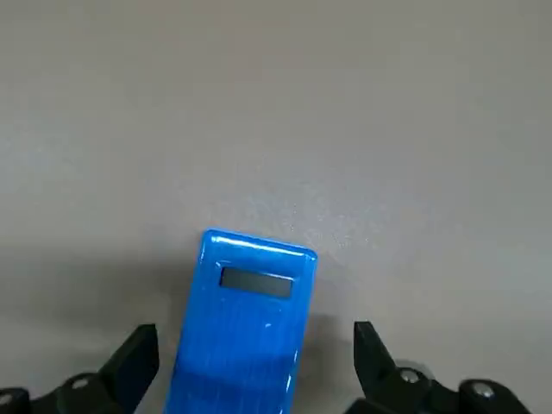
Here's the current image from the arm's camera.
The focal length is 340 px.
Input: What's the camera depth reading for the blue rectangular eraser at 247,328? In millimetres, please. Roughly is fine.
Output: 140 millimeters.
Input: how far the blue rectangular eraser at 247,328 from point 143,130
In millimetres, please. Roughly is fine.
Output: 114 millimeters.
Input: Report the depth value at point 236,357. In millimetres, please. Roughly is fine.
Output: 139 millimeters.
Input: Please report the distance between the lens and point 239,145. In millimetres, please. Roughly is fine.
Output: 180 millimeters.
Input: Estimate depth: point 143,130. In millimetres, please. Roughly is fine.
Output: 175 millimeters.
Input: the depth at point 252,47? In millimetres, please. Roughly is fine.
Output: 187 millimeters.
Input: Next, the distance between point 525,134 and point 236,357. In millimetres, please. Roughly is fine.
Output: 206 millimeters.
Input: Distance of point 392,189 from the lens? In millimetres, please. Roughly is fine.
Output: 186 millimeters.
